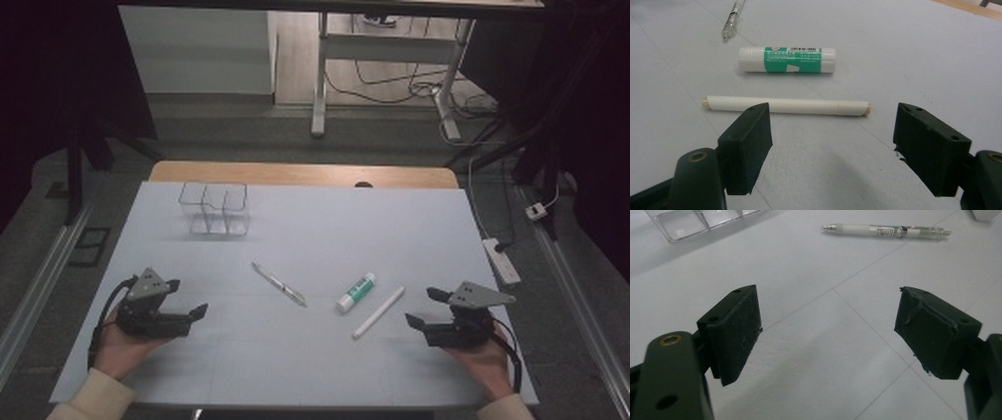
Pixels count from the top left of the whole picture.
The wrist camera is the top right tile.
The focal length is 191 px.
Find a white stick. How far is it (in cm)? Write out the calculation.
Pixel: (786, 105)
Endpoints: (703, 103), (870, 109)
Span in the image = √((870 - 703)² + (109 - 103)²) = 167 px
Real span ≈ 14.8 cm
Distance from the camera = focal length · real span / span in the image = 191 · 14.8 / 167 = 16.9 cm
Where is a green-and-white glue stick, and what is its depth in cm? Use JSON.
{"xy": [787, 60], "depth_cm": 19.1}
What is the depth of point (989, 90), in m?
0.195
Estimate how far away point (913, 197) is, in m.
0.131
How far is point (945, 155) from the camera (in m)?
0.067
